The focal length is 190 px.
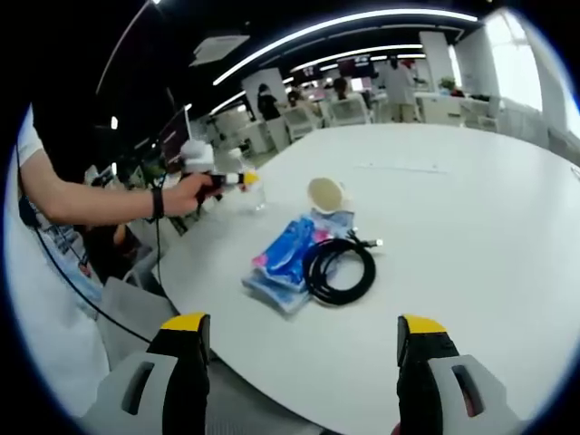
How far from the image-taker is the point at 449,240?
9.83 inches

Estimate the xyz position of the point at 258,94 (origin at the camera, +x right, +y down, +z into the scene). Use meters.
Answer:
(-0.714, -2.385, 2.824)

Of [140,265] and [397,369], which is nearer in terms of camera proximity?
[397,369]

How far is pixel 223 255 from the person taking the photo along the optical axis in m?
0.423

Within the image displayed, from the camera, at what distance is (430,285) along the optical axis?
0.699 ft

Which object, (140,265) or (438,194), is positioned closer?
(438,194)

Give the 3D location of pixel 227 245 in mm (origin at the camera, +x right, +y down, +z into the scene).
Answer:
(-172, 45, 447)

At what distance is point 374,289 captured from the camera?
246 mm

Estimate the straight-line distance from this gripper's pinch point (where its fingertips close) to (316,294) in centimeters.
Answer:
13.5

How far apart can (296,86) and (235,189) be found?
3286 millimetres

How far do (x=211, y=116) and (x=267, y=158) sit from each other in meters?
2.403

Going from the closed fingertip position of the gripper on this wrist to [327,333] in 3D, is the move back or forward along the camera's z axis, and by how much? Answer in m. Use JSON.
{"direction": "forward", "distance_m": 0.092}

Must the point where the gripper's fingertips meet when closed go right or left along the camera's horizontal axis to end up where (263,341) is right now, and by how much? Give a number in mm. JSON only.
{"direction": "left", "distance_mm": 61}

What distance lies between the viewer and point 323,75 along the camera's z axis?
2.609 metres

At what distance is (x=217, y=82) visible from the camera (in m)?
3.478

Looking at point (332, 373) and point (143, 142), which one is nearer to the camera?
point (332, 373)

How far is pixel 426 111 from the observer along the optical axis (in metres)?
2.046

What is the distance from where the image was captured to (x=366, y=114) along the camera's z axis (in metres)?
2.047

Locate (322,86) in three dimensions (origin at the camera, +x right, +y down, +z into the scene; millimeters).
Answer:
(427, -2514, 2759)

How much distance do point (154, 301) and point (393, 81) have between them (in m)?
3.064

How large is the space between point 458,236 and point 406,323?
274 millimetres

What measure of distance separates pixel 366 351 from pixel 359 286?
9.1 centimetres

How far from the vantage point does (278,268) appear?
28.8 centimetres

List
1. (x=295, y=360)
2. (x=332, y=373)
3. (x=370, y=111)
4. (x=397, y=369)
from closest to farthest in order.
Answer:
(x=397, y=369) → (x=332, y=373) → (x=295, y=360) → (x=370, y=111)

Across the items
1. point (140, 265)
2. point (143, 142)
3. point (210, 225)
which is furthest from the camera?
point (143, 142)

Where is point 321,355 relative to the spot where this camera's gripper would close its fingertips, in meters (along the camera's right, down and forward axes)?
(0.017, 0.104, 0.070)

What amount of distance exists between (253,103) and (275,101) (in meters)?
1.646
